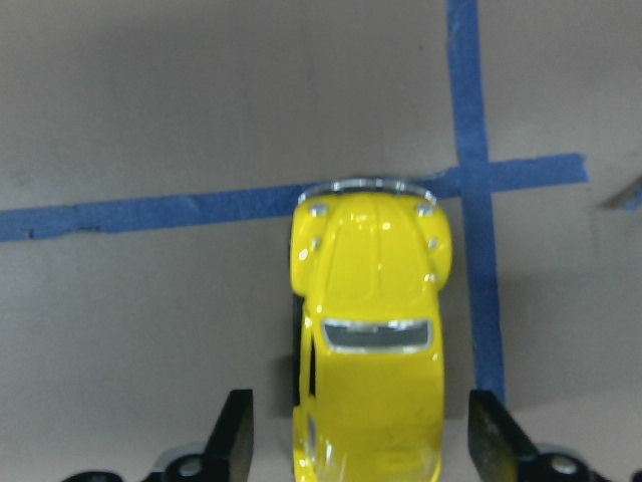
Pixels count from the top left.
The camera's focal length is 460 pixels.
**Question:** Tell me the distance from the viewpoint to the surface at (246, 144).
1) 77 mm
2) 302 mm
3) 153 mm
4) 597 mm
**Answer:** 3) 153 mm

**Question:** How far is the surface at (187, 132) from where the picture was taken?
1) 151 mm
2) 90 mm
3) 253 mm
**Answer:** 1) 151 mm

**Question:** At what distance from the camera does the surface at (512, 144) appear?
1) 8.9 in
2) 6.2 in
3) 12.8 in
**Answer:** 2) 6.2 in

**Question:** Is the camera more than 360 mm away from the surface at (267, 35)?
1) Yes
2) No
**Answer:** 2) No

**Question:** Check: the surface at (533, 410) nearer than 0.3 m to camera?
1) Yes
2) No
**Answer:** 1) Yes

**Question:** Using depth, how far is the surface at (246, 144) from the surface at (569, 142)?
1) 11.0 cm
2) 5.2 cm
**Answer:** 1) 11.0 cm

